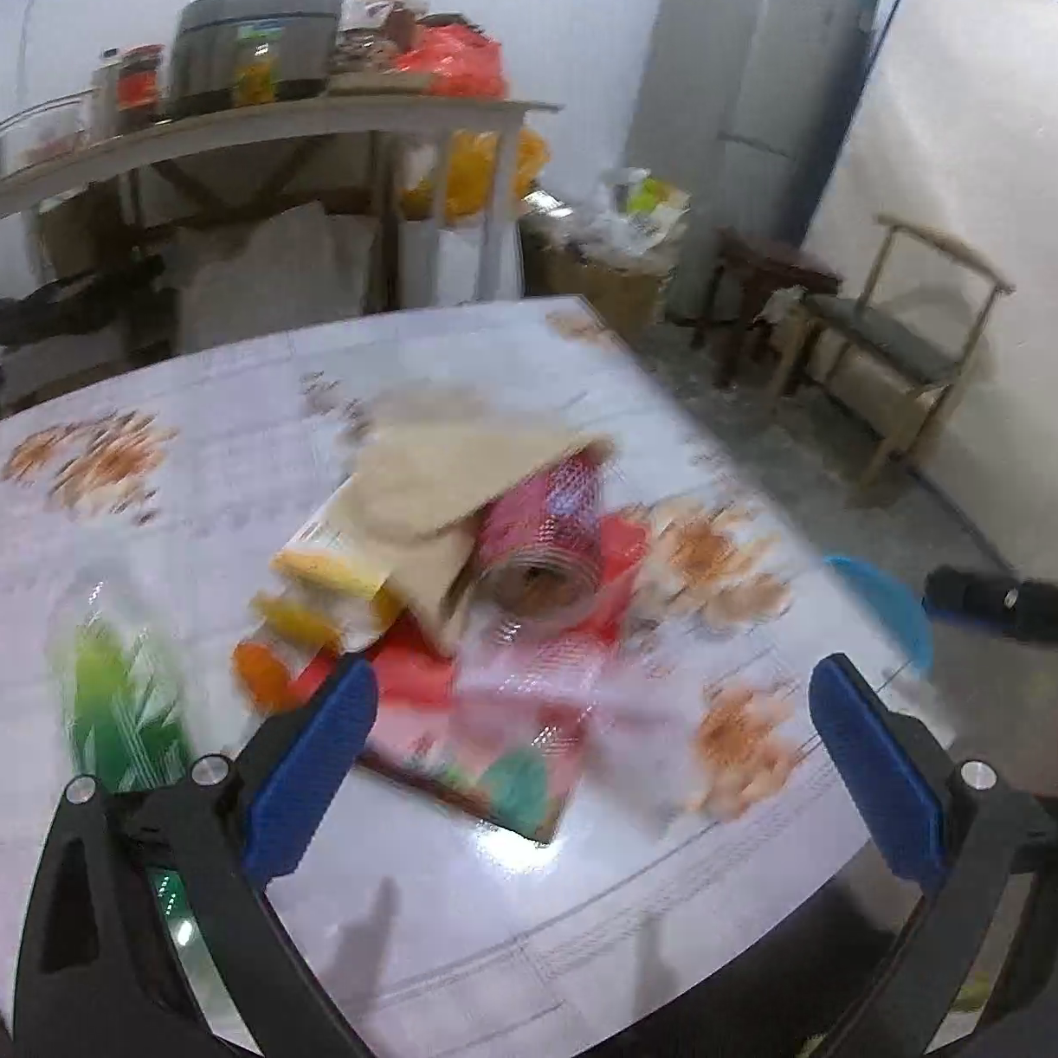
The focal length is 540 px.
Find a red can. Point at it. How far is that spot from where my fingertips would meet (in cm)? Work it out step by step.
Where the fingertips would meet: at (585, 654), depth: about 13.1 cm
Red can: at (541, 536), depth: about 25.1 cm
Forward = object depth - fingertip depth = 25.1 - 13.1 = 12.0 cm
Right of the fingertips: about -2.1 cm
Down from the fingertips: about -2.5 cm
Straight-line distance = sqrt(forward^2 + right^2 + down^2) = sqrt(12.0^2 + (-2.1)^2 + (-2.5)^2) = 12.4 cm
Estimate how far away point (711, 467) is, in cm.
41.9
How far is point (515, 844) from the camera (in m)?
0.195
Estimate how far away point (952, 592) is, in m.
0.191
